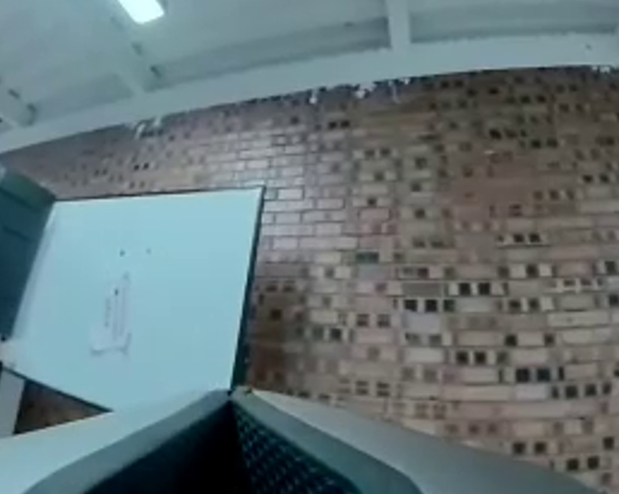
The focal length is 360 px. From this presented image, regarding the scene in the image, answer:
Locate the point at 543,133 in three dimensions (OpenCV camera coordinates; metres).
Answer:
(1.174, -0.524, 1.638)

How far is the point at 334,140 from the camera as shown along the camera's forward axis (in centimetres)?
187.5

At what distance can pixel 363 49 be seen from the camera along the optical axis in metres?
2.316

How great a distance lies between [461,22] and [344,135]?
1.191 m

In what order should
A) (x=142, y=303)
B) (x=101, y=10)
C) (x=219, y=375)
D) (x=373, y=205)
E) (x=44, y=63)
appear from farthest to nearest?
(x=44, y=63) → (x=101, y=10) → (x=373, y=205) → (x=142, y=303) → (x=219, y=375)

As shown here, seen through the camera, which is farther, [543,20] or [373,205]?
[543,20]

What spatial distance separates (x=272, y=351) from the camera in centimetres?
154.8

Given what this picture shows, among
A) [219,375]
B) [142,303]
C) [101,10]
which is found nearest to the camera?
[219,375]

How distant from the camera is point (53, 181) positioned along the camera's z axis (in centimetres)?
234.5

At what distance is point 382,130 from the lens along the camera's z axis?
1834mm

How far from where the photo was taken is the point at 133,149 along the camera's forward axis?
87.79 inches

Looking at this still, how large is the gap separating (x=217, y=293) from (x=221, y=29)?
1.877m

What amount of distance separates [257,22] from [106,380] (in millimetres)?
2276

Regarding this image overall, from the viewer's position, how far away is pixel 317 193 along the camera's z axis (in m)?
1.779

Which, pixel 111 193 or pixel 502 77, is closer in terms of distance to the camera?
pixel 502 77

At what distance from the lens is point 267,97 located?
82.98 inches

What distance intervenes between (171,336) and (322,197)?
95.0 centimetres

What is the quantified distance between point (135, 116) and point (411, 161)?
6.506 feet

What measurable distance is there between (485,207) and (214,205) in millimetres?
1192

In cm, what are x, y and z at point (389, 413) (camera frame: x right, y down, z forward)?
(32.2, 64.1, 137.1)

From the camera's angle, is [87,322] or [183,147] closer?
[87,322]

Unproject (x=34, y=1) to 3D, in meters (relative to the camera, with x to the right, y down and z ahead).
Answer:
(-1.889, -1.743, 1.717)

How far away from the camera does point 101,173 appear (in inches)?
87.85
